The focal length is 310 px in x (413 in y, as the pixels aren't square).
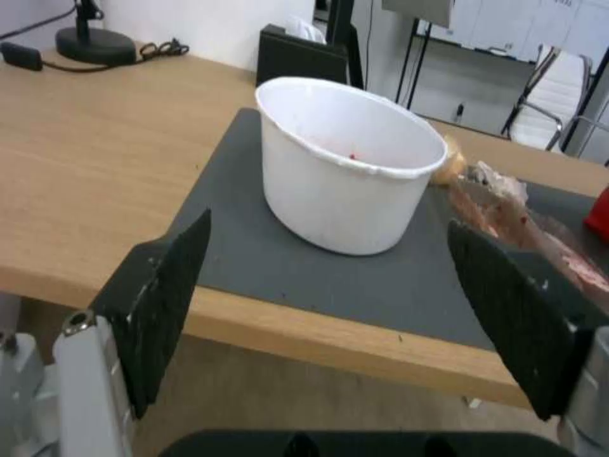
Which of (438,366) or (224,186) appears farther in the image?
(224,186)

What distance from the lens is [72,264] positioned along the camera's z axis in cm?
27.6

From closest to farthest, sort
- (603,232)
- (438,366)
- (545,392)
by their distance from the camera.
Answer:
(545,392)
(438,366)
(603,232)

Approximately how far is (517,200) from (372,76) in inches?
105.30

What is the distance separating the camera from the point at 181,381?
1103 mm

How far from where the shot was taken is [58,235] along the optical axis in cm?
29.4

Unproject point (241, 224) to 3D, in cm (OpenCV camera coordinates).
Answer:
(-7.2, -0.4, 35.7)

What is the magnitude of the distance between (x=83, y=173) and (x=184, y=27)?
547 millimetres

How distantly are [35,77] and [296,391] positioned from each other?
99.6cm

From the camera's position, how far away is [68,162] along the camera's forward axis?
14.79 inches

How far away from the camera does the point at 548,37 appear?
256.9 cm

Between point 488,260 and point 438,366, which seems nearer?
point 488,260

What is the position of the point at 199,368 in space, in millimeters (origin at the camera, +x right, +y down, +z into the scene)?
(-390, 390, 1144)

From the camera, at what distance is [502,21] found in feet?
8.272

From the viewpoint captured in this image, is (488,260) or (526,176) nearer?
(488,260)

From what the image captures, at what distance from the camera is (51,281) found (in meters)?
0.267

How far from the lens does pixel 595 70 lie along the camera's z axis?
2665mm

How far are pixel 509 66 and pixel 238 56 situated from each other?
301.2cm

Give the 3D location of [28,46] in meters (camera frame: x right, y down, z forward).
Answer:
(-0.526, -0.262, 0.583)

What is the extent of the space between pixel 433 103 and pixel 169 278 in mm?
3337

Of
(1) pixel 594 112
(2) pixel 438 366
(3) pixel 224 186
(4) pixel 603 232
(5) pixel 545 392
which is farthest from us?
(1) pixel 594 112

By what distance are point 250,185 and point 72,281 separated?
0.214 m

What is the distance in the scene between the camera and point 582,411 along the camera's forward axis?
0.071 metres
